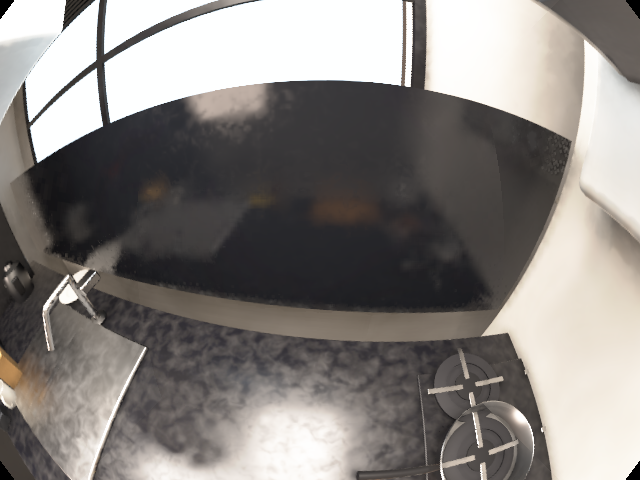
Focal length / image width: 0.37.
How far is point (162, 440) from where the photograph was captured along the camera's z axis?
13.33 inches

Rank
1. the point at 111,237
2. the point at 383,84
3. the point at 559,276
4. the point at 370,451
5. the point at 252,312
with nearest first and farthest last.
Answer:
the point at 383,84, the point at 370,451, the point at 559,276, the point at 111,237, the point at 252,312

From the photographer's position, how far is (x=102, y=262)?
736 mm

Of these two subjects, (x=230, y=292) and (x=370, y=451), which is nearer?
(x=370, y=451)

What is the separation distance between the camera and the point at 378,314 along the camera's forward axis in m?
0.980

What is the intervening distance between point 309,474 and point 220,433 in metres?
0.233

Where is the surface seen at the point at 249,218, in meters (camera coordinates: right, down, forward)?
(-0.167, -0.051, 0.537)

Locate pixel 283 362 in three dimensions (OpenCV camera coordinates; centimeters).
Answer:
(-10.2, 34.1, 58.5)

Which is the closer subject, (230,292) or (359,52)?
(359,52)

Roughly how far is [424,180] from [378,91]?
7.97 inches

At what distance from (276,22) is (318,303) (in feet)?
2.615

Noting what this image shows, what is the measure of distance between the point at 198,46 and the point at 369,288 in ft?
2.790

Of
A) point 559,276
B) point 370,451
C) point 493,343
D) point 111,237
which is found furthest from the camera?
point 111,237

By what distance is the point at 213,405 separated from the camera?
0.456 meters

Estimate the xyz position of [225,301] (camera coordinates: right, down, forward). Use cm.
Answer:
(-45.5, 29.6, 103.9)

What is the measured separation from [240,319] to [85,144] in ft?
3.421

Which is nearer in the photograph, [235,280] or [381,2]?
[381,2]

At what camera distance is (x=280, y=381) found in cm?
53.6

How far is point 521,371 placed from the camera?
0.459 metres

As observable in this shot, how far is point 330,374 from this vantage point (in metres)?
0.557

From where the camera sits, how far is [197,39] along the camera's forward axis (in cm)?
42.0

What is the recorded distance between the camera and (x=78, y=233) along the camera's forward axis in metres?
0.658

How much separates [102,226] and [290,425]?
915 millimetres
